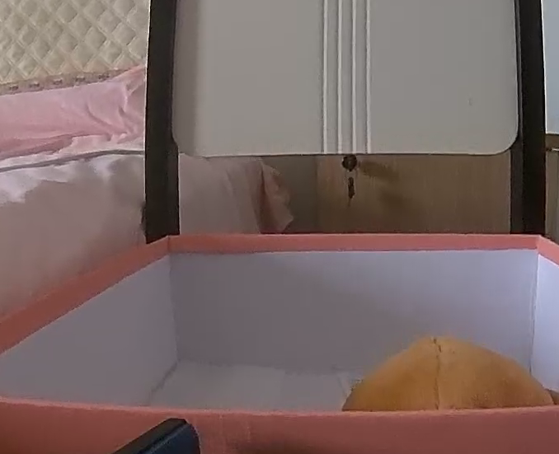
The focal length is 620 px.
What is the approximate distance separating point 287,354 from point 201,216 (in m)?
0.218

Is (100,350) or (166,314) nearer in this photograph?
(100,350)

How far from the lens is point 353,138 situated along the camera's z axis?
0.509m

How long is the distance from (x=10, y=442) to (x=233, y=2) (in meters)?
0.433

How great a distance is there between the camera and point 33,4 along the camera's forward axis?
1273mm

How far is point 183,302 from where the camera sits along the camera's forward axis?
0.503 meters

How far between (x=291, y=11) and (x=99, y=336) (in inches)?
12.19

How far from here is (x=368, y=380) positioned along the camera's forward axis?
1.039ft

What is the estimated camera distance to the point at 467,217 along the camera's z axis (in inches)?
38.14

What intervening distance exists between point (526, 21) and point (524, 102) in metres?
0.074

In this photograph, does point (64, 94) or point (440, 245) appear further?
point (64, 94)

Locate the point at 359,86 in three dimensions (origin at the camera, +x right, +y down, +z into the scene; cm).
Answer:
(6.4, -11.7, 50.6)

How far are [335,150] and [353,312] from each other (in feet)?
0.442

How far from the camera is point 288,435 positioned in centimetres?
15.2

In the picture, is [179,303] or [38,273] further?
[179,303]

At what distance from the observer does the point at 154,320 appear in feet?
1.516

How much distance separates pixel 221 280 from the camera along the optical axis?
19.50 inches

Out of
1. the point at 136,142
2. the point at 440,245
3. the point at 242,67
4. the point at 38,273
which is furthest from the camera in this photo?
the point at 136,142

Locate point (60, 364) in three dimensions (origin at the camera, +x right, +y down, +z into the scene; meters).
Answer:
(-0.117, 0.069, 0.307)

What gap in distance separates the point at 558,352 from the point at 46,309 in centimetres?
32.4

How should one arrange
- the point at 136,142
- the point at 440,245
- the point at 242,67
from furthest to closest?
1. the point at 136,142
2. the point at 242,67
3. the point at 440,245

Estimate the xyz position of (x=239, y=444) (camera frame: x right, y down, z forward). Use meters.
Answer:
(-0.012, 0.056, 0.154)

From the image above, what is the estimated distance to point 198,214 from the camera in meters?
0.633
